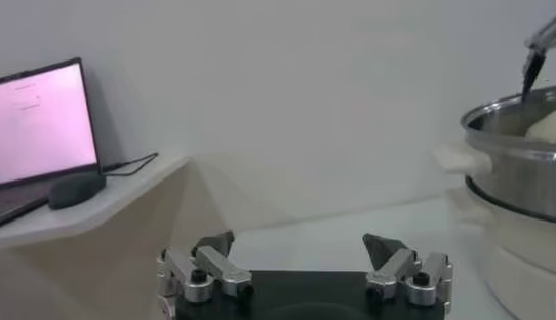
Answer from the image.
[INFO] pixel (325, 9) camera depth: 0.633 m
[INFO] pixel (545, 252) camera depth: 0.304 m
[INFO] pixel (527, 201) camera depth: 0.301 m
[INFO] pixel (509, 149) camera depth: 0.302 m
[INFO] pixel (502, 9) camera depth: 0.588 m
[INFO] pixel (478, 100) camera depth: 0.636 m
